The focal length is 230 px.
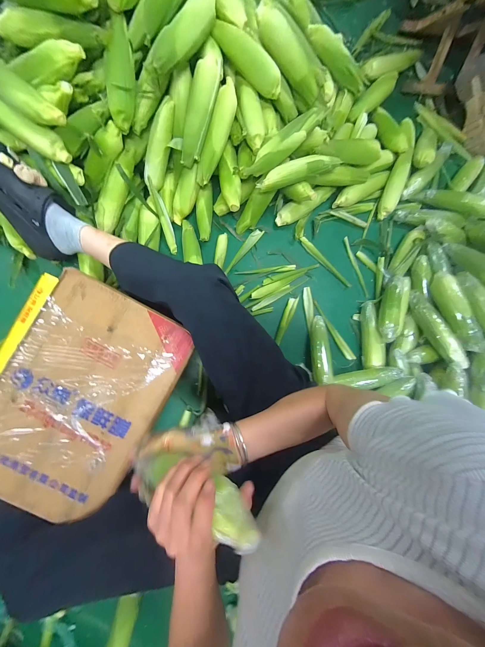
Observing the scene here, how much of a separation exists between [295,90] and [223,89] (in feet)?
0.609

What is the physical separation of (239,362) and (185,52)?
0.656 metres

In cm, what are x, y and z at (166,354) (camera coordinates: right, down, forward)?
(-15.4, 6.3, 46.1)

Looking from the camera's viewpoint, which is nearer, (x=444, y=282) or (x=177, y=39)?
(x=177, y=39)

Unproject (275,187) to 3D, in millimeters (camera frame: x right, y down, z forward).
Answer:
(87, -356, 594)

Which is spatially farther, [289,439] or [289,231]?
[289,231]

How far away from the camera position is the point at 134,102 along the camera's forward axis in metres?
0.508

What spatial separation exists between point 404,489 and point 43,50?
0.870 metres

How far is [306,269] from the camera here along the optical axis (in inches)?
27.70

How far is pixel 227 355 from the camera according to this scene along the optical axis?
446 millimetres

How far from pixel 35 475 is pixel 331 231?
93.8 cm

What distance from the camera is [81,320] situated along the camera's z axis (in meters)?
0.452

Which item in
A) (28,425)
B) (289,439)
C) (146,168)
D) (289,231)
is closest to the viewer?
(289,439)

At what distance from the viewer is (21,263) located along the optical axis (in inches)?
25.02

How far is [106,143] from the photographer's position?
1.737ft

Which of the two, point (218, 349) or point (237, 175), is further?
point (237, 175)

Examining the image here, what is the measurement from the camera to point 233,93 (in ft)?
1.778

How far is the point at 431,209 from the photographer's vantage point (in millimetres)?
773

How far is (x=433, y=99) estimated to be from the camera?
0.763 metres

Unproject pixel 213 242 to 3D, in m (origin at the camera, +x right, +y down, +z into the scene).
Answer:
(-0.088, -0.244, 0.682)

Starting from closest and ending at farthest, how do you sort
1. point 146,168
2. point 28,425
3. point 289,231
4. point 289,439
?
point 289,439, point 28,425, point 146,168, point 289,231

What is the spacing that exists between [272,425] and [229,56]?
0.819 m

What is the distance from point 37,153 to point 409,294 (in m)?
0.999
